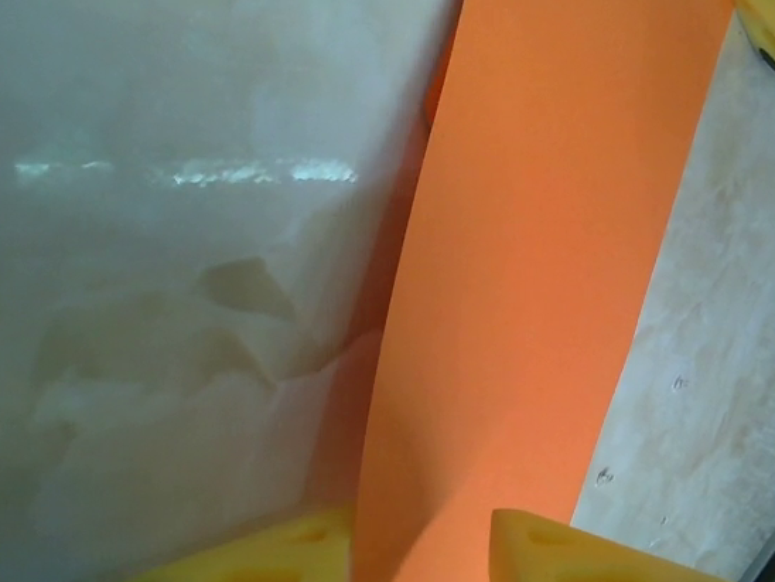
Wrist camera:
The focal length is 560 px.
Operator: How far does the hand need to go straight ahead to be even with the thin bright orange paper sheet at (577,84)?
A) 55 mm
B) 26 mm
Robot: A) 55 mm
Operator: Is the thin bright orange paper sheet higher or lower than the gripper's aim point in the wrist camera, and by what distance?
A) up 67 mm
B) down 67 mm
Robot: A) up 67 mm
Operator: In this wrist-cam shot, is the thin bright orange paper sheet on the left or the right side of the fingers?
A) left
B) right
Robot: B) right
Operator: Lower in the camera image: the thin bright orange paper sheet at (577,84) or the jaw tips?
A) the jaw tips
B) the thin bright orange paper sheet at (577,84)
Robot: A) the jaw tips
